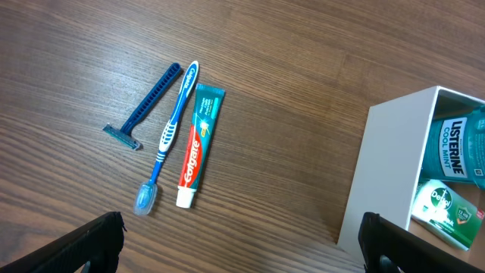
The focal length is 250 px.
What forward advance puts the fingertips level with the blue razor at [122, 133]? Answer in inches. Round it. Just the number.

7

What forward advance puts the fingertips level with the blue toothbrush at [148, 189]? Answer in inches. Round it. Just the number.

6

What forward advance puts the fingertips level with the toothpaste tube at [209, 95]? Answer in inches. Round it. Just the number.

9

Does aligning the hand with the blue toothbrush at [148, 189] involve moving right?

No

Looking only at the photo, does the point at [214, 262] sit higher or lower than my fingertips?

Lower

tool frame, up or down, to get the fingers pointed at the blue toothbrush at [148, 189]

down

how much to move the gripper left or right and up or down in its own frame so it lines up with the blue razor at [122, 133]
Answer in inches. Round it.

left: 5 and down: 2

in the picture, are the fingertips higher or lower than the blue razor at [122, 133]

Lower

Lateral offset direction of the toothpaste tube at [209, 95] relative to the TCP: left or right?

left

